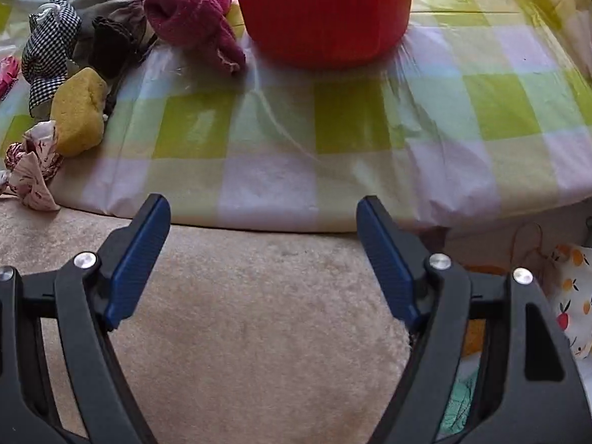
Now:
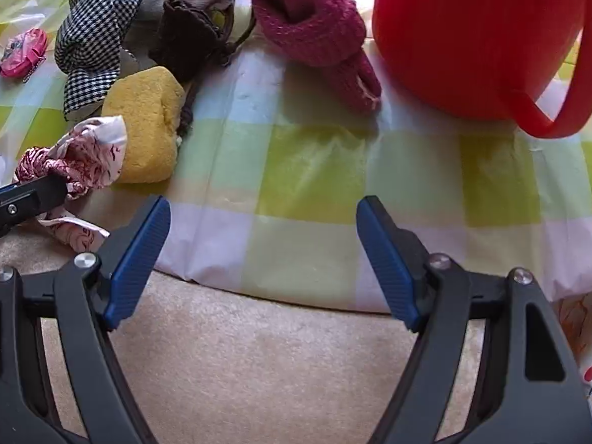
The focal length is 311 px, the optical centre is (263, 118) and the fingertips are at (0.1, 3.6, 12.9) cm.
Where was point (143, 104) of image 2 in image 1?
[76, 94]
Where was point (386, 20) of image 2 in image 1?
[241, 5]
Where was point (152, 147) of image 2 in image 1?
[82, 119]
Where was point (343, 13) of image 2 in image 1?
[197, 5]
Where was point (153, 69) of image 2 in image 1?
[84, 69]
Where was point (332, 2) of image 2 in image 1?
out of view
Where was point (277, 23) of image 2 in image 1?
[158, 22]
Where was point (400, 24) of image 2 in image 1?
[245, 5]
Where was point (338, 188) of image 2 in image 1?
[213, 133]
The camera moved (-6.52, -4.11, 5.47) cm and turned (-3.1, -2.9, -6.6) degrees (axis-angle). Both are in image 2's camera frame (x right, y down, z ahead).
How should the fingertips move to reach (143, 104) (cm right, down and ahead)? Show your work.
Same point in image 1: (76, 94)
Lens distortion: too large to triangulate
Estimated depth ≈ 16.5 cm
Right of the camera ≈ -6.8 cm
Down from the camera ≈ -0.8 cm
Offset = (right, down, depth) - fingertips = (-6.8, -0.8, 16.5) - (0.1, 3.6, 12.9) = (-6.9, -4.4, 3.6) cm
Between the fingers? no
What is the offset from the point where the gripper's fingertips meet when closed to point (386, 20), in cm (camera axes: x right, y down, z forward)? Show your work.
Same point in image 1: (241, 5)
Lens distortion: too large to triangulate
Estimated depth ≈ 16.1 cm
Right of the camera ≈ 7.0 cm
Down from the camera ≈ -5.5 cm
Offset = (right, down, depth) - fingertips = (7.0, -5.5, 16.1) - (0.1, 3.6, 12.9) = (6.9, -9.1, 3.2) cm
Between the fingers? no
